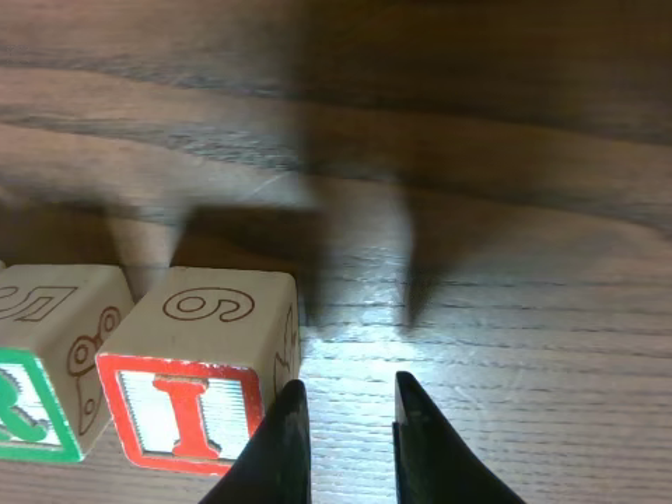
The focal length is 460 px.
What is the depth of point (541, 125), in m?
0.080
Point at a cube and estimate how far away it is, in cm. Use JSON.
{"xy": [198, 359], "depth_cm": 8.0}
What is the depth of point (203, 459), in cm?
9.1
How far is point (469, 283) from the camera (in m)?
0.097
